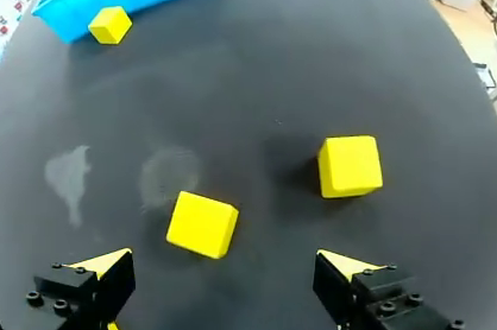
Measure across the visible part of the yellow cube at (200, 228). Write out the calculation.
Actual size ≈ 3.0 cm
Endpoints: (194, 250), (210, 199)
Apparent size = √((210 − 194)² + (250 − 199)²) = 53 px
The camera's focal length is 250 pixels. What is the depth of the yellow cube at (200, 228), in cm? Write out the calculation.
Depth = focal length × actual size / apparent size = 250 × 3.0 / 53 = 14.2 cm
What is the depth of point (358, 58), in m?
0.175
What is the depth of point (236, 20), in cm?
20.7
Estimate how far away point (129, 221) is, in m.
0.170
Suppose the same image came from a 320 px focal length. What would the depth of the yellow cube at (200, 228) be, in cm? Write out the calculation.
Depth = focal length × actual size / apparent size = 320 × 3.0 / 53 = 18.1 cm
